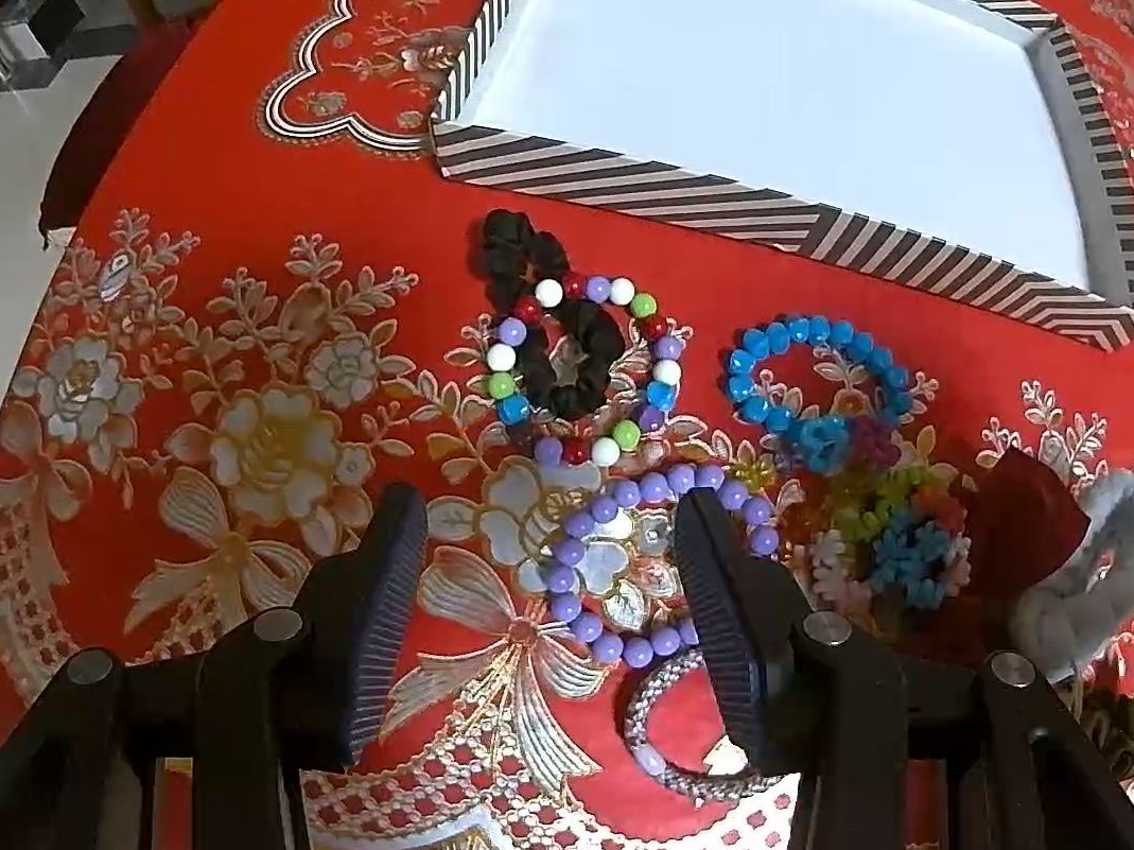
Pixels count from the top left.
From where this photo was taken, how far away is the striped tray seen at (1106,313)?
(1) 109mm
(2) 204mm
2
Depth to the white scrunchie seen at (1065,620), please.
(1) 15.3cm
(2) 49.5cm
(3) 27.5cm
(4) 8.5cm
1
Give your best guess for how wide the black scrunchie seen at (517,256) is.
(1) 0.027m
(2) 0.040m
1
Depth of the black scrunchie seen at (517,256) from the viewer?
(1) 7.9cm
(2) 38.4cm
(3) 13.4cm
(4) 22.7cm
4
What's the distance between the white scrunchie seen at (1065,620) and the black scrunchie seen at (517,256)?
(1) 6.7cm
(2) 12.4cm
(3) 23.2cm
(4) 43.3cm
3
